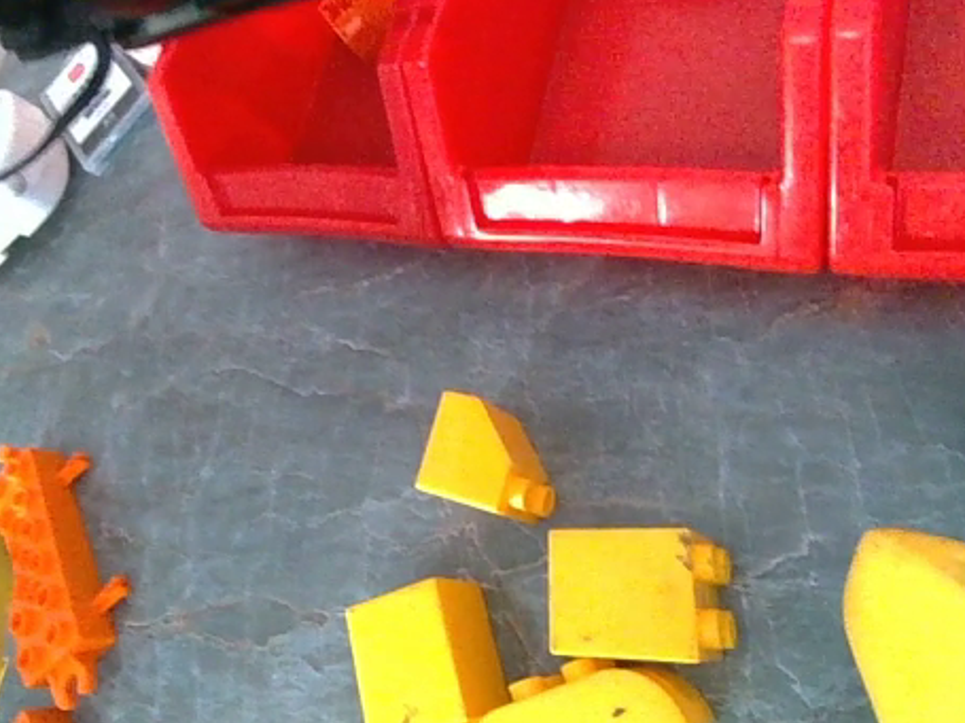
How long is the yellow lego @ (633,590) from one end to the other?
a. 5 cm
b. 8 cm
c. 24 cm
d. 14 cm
a. 5 cm

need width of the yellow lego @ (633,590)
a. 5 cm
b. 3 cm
b. 3 cm

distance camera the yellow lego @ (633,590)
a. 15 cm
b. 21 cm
b. 21 cm

